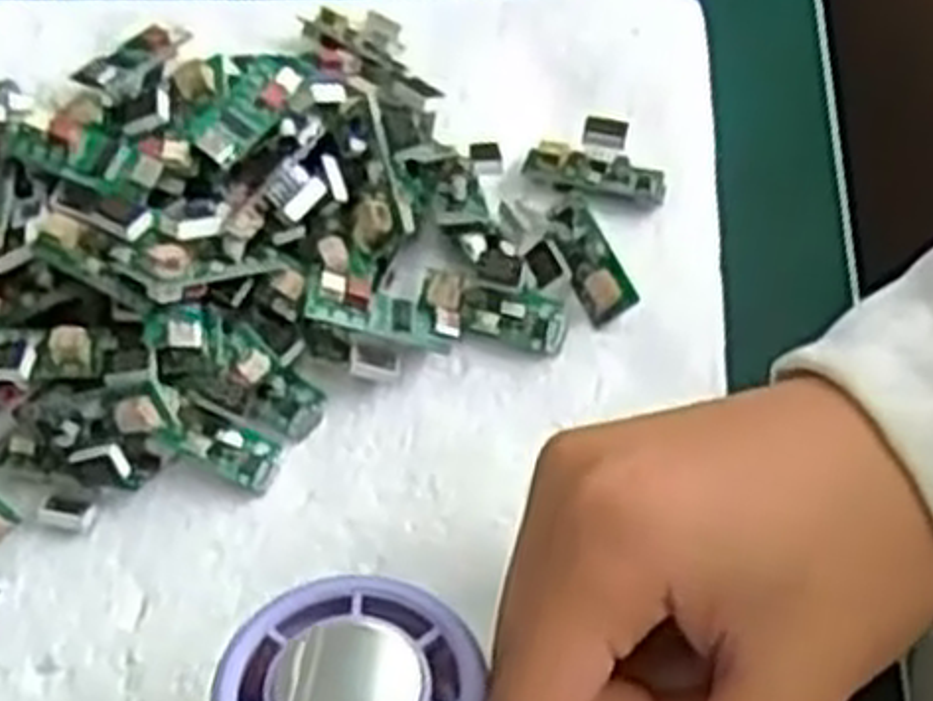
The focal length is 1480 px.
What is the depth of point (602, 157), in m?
0.408
